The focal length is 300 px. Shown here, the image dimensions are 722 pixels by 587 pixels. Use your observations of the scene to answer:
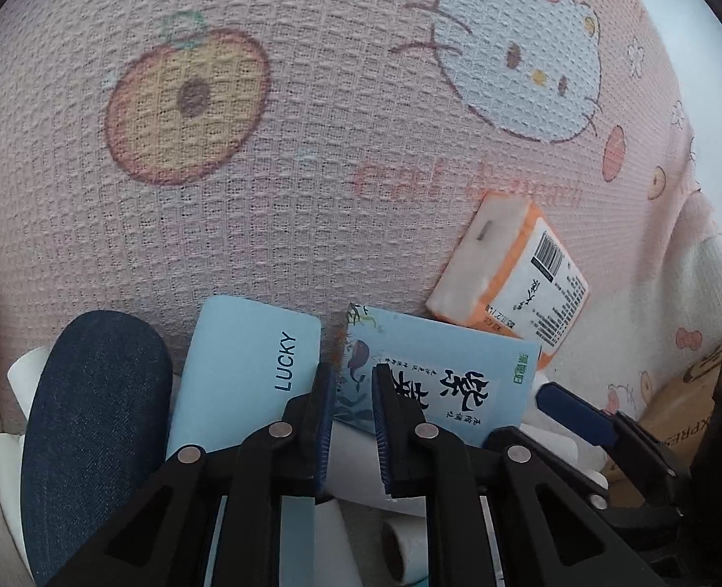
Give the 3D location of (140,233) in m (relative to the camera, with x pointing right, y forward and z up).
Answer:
(-0.094, 0.102, 0.026)

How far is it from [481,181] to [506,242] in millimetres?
37

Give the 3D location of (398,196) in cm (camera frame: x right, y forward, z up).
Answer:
(1.8, 14.1, 4.7)

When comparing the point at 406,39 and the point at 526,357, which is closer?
the point at 406,39

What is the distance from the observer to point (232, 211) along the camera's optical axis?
0.377ft

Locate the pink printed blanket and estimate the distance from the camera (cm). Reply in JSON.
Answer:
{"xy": [315, 190], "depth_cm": 12.3}

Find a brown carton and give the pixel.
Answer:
[683,406]

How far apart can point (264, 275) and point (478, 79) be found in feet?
0.473

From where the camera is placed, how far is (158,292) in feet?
0.391

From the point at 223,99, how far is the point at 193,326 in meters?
0.105

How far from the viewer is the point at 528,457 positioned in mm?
62

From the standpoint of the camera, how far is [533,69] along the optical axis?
0.117 m

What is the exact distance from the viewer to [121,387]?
0.278 feet

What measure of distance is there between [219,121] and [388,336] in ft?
0.373

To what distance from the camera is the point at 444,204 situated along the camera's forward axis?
0.154m

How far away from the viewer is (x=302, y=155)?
0.113 m

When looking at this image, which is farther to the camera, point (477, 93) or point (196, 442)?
point (477, 93)

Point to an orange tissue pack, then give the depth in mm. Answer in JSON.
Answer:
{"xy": [506, 273], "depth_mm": 152}

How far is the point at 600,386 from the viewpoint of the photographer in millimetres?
262

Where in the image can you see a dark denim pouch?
(93, 426)

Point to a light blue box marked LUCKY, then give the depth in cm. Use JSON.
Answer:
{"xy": [246, 362], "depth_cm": 10.8}
